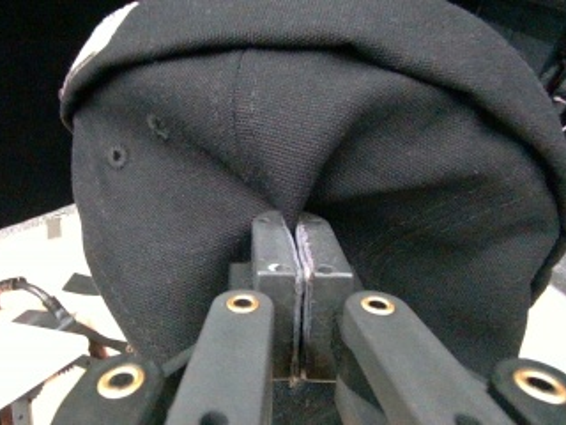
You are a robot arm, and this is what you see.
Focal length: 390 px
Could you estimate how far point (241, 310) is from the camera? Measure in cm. About 7 centimeters from the camera.
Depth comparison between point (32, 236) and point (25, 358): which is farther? Point (32, 236) sits farther back.
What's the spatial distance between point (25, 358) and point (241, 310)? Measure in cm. Close to 24 centimeters.
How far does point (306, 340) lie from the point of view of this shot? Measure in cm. It's about 8 centimeters away.
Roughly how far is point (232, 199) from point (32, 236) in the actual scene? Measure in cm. Just about 55 centimeters.
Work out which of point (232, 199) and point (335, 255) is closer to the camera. Point (335, 255).
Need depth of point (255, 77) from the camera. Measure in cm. It's about 10 centimeters away.
